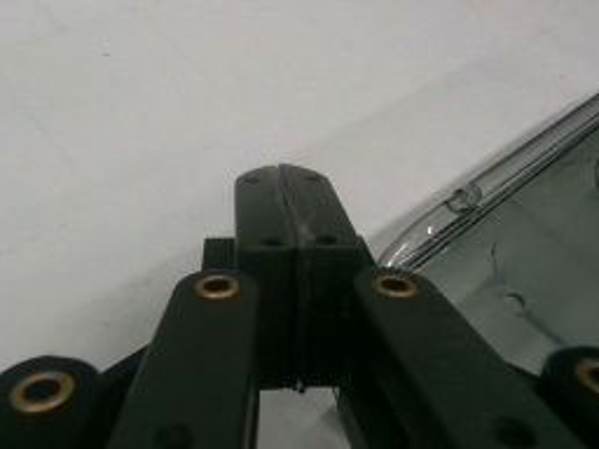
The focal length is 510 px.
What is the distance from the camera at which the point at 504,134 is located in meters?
0.197

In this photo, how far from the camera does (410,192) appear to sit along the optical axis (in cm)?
16.9

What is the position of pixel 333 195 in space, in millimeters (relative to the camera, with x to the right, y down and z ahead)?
(7, -6, 105)

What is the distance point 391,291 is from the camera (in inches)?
3.20

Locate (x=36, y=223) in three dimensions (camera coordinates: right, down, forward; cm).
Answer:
(-7.3, 0.0, 13.4)

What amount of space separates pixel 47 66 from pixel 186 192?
0.076m

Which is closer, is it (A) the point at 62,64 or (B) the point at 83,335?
(B) the point at 83,335

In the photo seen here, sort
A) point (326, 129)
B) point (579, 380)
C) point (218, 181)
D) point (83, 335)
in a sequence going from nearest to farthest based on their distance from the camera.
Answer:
point (579, 380), point (83, 335), point (218, 181), point (326, 129)

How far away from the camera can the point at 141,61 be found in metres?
0.185

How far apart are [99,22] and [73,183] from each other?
0.085 m

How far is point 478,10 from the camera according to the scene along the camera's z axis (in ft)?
0.825

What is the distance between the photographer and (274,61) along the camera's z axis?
19.9cm

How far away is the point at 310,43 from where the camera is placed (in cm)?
21.1

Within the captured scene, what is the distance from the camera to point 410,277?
0.272ft

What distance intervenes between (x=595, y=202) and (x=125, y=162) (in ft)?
0.515

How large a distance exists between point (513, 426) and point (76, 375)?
1.99 inches

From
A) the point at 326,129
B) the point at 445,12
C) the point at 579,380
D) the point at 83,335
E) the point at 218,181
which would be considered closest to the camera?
the point at 579,380

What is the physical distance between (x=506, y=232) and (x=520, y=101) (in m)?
0.072

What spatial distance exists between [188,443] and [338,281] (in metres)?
0.041

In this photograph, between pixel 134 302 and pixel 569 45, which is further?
pixel 569 45

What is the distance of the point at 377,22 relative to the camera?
0.754 ft

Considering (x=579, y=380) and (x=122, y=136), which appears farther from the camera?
(x=122, y=136)

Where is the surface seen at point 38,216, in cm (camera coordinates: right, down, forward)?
(-7.3, -0.2, 13.6)
